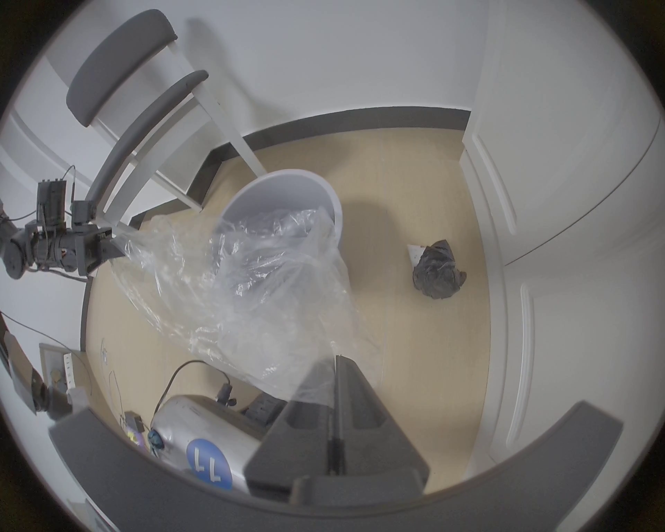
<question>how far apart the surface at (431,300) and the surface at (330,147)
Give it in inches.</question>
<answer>24.6 inches</answer>
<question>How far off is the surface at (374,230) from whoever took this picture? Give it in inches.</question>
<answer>18.3 inches</answer>
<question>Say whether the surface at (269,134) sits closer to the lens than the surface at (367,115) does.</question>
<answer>No</answer>
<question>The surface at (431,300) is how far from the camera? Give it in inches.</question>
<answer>15.1 inches</answer>
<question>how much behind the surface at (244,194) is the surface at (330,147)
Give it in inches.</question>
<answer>12.6 inches</answer>
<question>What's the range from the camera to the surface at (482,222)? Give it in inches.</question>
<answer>14.7 inches</answer>
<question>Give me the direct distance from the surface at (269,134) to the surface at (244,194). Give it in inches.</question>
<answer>22.7 inches</answer>
